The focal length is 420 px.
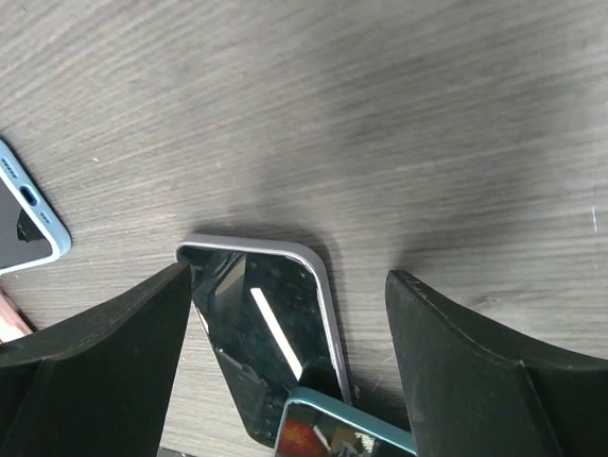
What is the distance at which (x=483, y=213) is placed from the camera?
0.422ft

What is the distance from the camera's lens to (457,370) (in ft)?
0.281

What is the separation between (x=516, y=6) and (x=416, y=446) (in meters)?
0.116

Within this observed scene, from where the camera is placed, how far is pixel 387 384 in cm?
18.5

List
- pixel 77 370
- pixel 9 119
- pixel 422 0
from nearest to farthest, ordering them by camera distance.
pixel 77 370, pixel 422 0, pixel 9 119

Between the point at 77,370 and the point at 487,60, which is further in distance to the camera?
the point at 487,60

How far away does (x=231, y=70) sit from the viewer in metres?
0.139

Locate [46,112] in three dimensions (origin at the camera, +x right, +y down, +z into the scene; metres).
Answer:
(-0.119, -0.054, 0.187)

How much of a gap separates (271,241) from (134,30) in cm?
9.2

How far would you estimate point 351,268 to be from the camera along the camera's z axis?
0.160 meters

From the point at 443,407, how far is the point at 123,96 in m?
0.156

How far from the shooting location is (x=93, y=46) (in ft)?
0.516

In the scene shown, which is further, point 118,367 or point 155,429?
point 155,429

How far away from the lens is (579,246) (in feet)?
0.400

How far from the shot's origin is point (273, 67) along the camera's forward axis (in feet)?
0.435

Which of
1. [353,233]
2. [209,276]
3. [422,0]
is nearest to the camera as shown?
[422,0]

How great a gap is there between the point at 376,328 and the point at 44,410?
129 mm

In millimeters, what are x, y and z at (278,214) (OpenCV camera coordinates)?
(-10, -6, 162)

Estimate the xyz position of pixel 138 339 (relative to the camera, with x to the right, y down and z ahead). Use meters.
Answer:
(-0.040, 0.027, 0.100)

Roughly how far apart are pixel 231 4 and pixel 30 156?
0.149 meters

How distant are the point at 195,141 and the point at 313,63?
0.193 ft

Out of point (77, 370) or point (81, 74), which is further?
point (81, 74)

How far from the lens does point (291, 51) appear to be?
0.128 metres
